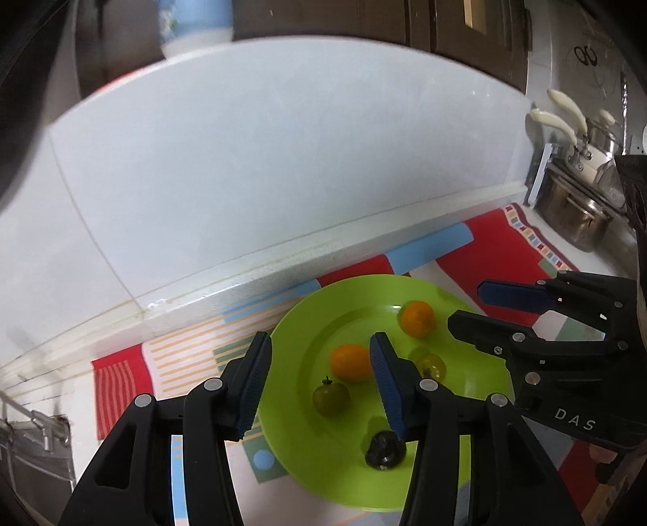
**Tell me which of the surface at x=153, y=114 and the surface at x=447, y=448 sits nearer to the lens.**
The surface at x=447, y=448 is the nearer one.

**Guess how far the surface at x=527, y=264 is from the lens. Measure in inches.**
I'd say 11.1 inches.

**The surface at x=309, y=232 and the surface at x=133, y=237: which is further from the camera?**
The surface at x=309, y=232, I'd say.

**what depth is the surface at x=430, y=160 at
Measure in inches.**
It's 9.7 inches away.

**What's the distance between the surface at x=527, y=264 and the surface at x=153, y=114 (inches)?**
18.4 inches or so.

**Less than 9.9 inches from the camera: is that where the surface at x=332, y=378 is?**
Yes.

